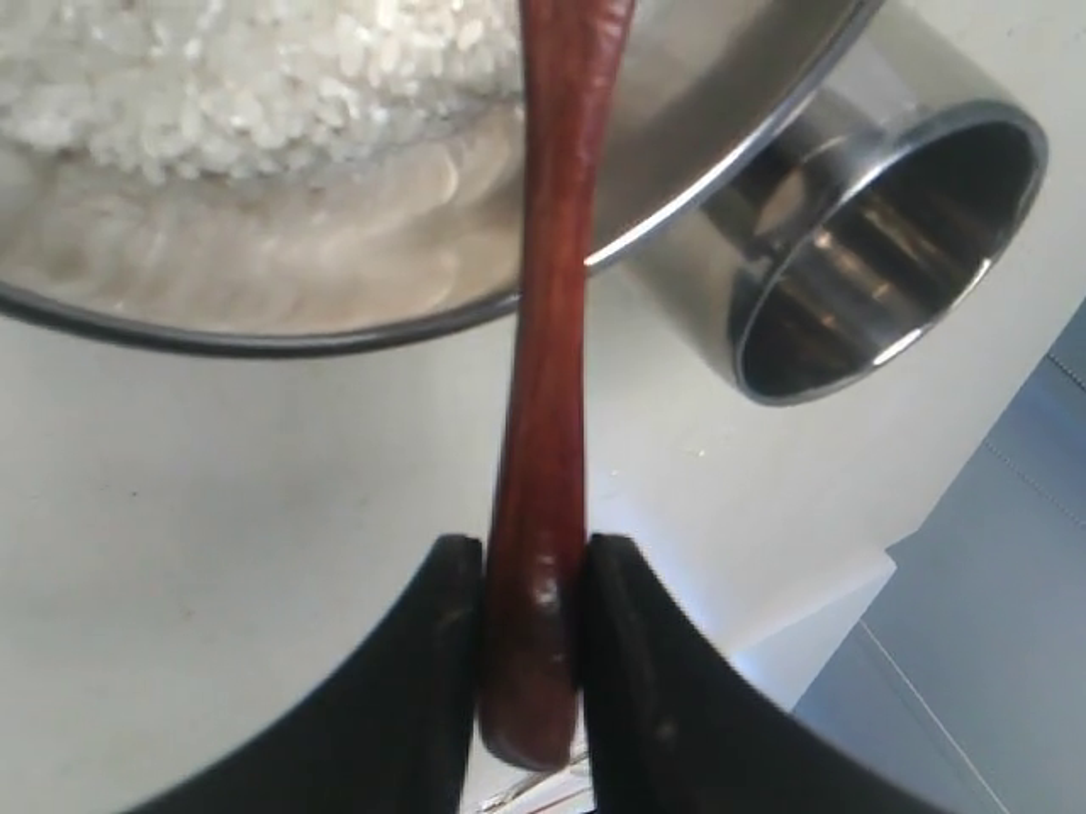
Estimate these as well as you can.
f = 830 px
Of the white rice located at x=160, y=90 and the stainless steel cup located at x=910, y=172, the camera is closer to the white rice.
